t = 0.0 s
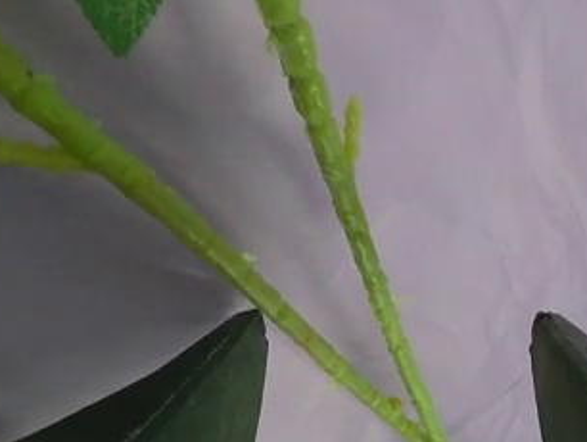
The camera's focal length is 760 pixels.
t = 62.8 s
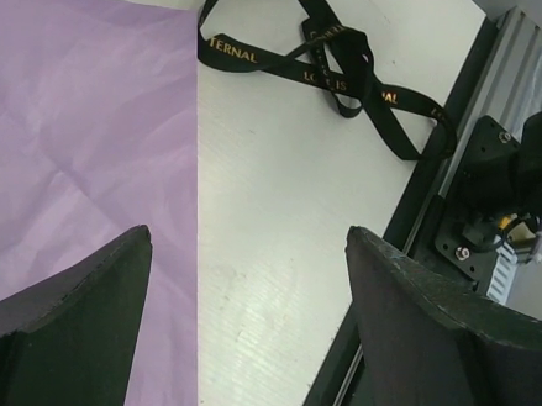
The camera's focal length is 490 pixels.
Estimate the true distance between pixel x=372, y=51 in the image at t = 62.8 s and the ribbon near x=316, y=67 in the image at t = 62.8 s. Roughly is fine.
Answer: ~0.08 m
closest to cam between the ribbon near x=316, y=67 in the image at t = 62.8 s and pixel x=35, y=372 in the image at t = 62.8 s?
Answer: pixel x=35, y=372 in the image at t = 62.8 s
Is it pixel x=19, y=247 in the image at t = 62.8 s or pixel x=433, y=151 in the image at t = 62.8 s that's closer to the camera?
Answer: pixel x=19, y=247 in the image at t = 62.8 s
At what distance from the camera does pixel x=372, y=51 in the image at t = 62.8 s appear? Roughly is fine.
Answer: ~0.54 m
